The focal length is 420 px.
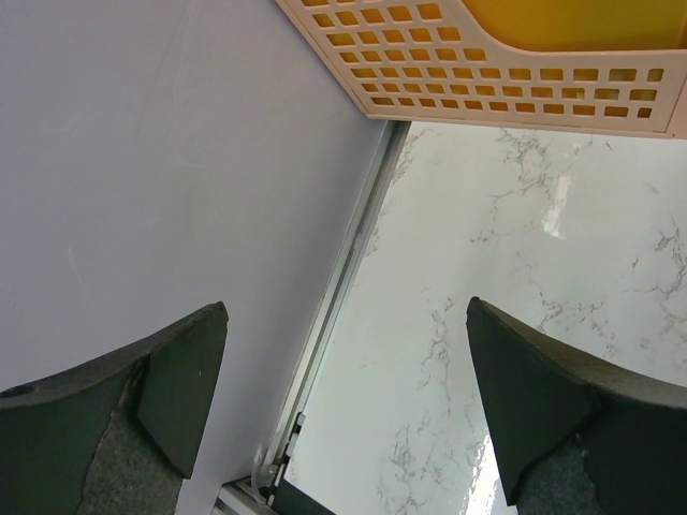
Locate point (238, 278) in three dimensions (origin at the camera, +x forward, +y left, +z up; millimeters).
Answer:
(342, 90, -16)

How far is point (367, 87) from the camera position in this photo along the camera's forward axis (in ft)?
1.223

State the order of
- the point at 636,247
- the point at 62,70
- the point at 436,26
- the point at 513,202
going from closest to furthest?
the point at 62,70, the point at 436,26, the point at 636,247, the point at 513,202

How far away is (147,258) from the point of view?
10.66 inches

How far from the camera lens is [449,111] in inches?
14.40

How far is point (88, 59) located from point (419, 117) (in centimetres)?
26.9

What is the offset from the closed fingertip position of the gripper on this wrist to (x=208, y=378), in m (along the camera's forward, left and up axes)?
(-0.020, 0.042, -0.018)

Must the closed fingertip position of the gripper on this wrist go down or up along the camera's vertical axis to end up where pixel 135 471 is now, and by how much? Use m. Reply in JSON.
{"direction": "down", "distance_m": 0.025}

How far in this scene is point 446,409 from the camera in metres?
0.322

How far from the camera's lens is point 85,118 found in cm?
22.0

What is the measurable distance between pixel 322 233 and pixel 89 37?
24.8cm

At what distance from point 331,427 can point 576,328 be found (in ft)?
0.692

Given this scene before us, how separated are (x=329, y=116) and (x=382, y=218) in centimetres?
10.5

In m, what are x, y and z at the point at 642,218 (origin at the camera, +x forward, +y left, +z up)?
(0.294, -0.207, 0.029)

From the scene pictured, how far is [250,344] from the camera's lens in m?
0.373

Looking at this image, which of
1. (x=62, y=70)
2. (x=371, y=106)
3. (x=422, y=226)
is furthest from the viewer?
(x=371, y=106)

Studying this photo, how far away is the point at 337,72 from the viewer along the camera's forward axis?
363 millimetres

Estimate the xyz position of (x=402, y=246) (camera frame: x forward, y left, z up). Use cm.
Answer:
(37.3, -4.6, 1.1)

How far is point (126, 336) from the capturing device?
0.889 ft

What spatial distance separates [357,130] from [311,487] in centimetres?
33.4

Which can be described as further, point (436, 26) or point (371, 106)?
point (371, 106)

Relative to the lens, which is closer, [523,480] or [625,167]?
[523,480]

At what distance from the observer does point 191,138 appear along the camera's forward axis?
0.275 metres

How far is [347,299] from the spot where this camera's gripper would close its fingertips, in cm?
23.6

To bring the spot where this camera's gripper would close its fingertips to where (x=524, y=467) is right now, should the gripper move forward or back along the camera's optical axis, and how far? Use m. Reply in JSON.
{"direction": "back", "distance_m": 0.048}

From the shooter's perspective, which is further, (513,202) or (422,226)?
(422,226)

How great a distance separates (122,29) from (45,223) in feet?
0.366
